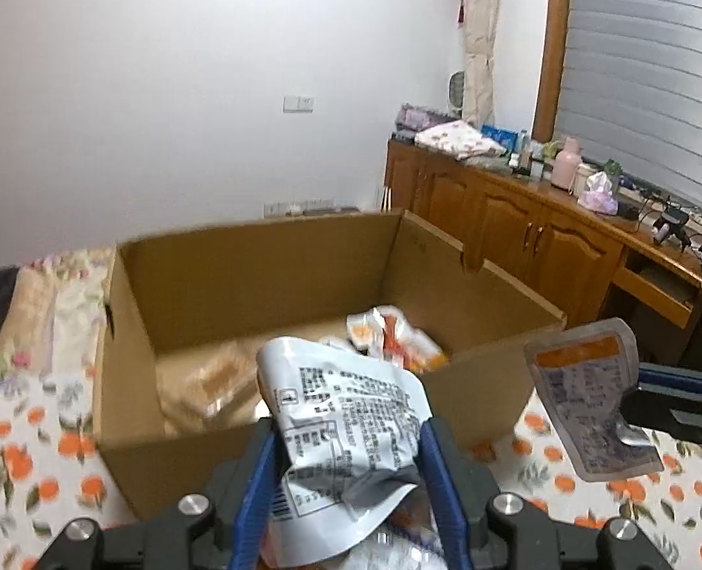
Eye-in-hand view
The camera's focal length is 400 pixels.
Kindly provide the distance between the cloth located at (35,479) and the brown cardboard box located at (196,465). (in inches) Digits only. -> 8.0
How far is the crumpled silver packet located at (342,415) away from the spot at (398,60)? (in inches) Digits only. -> 97.0
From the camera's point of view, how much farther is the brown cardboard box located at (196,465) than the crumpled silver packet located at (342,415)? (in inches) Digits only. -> 2.0
